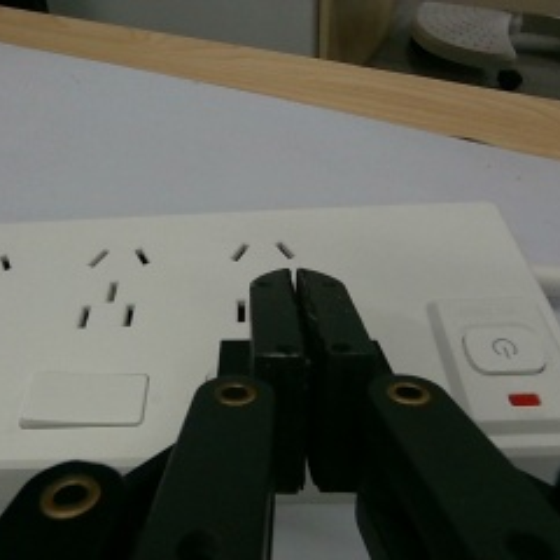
- the power button real width: 0.7 in.
- camera depth of the white power strip: 5.3 in.
